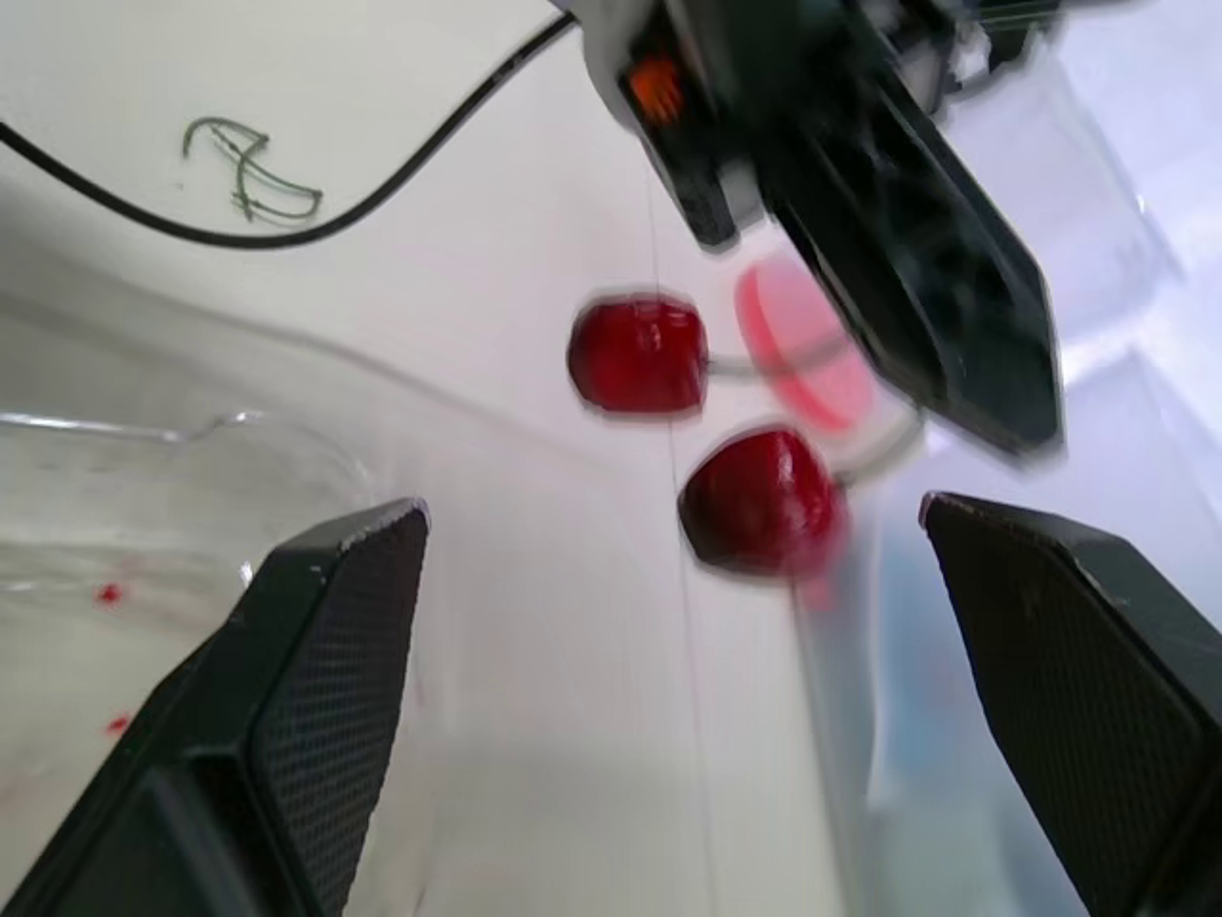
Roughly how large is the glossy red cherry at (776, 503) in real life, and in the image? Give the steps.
Actual size ≈ 2.7 cm
Endpoints: (700, 558), (825, 470)
Size in pixels = sqrt((825 - 700)^2 + (558 - 470)^2) = 153 px
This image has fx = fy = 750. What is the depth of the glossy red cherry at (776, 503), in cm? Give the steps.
Depth = focal length * actual size / size in pixels = 750 * 2.7 / 153 = 13.2 cm
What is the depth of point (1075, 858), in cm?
6.9
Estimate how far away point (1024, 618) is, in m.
0.08
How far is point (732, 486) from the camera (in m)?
0.12
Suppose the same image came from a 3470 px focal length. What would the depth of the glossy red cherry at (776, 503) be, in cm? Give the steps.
Depth = focal length * actual size / size in pixels = 3470 * 2.7 / 153 = 61.2 cm
